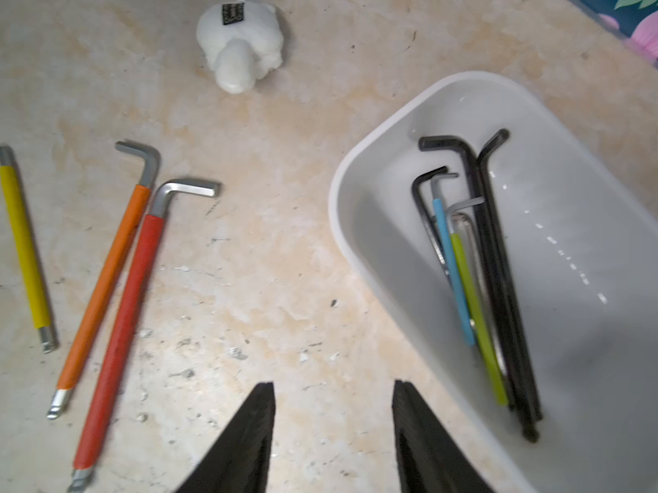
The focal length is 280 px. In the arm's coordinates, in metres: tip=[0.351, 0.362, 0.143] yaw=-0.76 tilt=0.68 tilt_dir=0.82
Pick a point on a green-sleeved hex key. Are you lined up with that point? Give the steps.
Green-sleeved hex key: pixel (479, 324)
Going straight down, the gripper lands at: (321, 349)
Offset right in the picture ≈ 0.118 m
Offset up in the picture ≈ 0.018 m
Picture right, in the arm's axes = (cos(yaw), sin(yaw)) = (cos(-0.76), sin(-0.76)) = (0.725, -0.689)
Picture up, in the arm's axes = (-sin(yaw), cos(yaw)) = (0.689, 0.725)
Move = offset right · picture right + offset up · picture up = 0.118 · (0.725, -0.689) + 0.018 · (0.689, 0.725) = (0.098, -0.068) m
Target = tip + move = (0.351, 0.362) + (0.098, -0.068) = (0.449, 0.294) m
Length of the move = √(0.098² + (-0.068)²) = 0.119 m
Lined up (within 0.02 m)? 0.119 ≥ 0.02, so no
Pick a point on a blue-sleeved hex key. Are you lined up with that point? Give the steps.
Blue-sleeved hex key: pixel (454, 273)
Going straight down, the gripper lands at: (321, 349)
Offset right in the picture ≈ 0.102 m
Offset up in the picture ≈ 0.054 m
Picture right, in the arm's axes = (cos(yaw), sin(yaw)) = (cos(-0.76), sin(-0.76)) = (0.725, -0.689)
Picture up, in the arm's axes = (-sin(yaw), cos(yaw)) = (0.689, 0.725)
Move = offset right · picture right + offset up · picture up = 0.102 · (0.725, -0.689) + 0.054 · (0.689, 0.725) = (0.111, -0.031) m
Target = tip + move = (0.351, 0.362) + (0.111, -0.031) = (0.462, 0.331) m
Length of the move = √(0.111² + (-0.031)²) = 0.115 m
Lined up (within 0.02 m)? 0.115 ≥ 0.02, so no
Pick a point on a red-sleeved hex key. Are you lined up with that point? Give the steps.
Red-sleeved hex key: pixel (123, 324)
Going straight down, the gripper lands at: (321, 349)
Offset right in the picture ≈ -0.154 m
Offset up in the picture ≈ 0.017 m
Picture right, in the arm's axes = (cos(yaw), sin(yaw)) = (cos(-0.76), sin(-0.76)) = (0.725, -0.689)
Picture up, in the arm's axes = (-sin(yaw), cos(yaw)) = (0.689, 0.725)
Move = offset right · picture right + offset up · picture up = -0.154 · (0.725, -0.689) + 0.017 · (0.689, 0.725) = (-0.100, 0.118) m
Target = tip + move = (0.351, 0.362) + (-0.100, 0.118) = (0.251, 0.480) m
Length of the move = √((-0.100)² + 0.118²) = 0.155 m
Lined up (within 0.02 m)? 0.155 ≥ 0.02, so no
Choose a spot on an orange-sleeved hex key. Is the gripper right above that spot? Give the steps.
Orange-sleeved hex key: pixel (107, 282)
Going straight down, the gripper lands at: (321, 349)
Offset right in the picture ≈ -0.171 m
Offset up in the picture ≈ 0.047 m
Picture right, in the arm's axes = (cos(yaw), sin(yaw)) = (cos(-0.76), sin(-0.76)) = (0.725, -0.689)
Picture up, in the arm's axes = (-sin(yaw), cos(yaw)) = (0.689, 0.725)
Move = offset right · picture right + offset up · picture up = -0.171 · (0.725, -0.689) + 0.047 · (0.689, 0.725) = (-0.092, 0.152) m
Target = tip + move = (0.351, 0.362) + (-0.092, 0.152) = (0.259, 0.514) m
Length of the move = √((-0.092)² + 0.152²) = 0.178 m
Lined up (within 0.02 m)? 0.178 ≥ 0.02, so no
